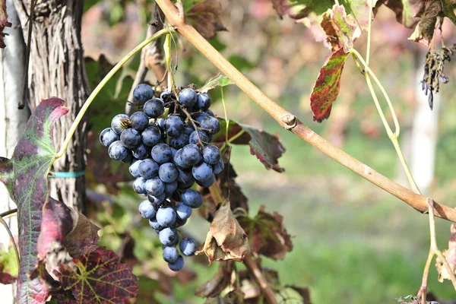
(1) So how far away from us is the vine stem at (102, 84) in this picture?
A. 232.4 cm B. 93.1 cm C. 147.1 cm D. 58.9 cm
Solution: D
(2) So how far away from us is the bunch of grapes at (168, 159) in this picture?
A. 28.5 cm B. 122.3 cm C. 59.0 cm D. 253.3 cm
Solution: C
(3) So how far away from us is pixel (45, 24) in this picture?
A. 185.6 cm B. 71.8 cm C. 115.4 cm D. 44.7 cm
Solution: B
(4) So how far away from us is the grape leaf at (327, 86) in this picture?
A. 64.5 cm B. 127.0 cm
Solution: A
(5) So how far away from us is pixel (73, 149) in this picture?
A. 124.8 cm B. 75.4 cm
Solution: B
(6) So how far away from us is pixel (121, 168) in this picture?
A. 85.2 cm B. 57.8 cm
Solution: A
